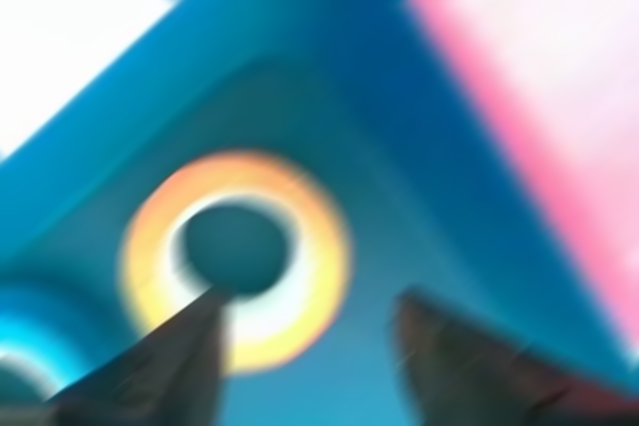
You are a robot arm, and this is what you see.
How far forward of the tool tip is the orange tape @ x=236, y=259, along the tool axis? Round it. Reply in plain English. In the gripper's forward direction, the gap from the tips to the orange tape @ x=236, y=259 measures 5 centimetres.
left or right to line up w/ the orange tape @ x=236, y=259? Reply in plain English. In this image, the orange tape @ x=236, y=259 sits on the gripper's left.
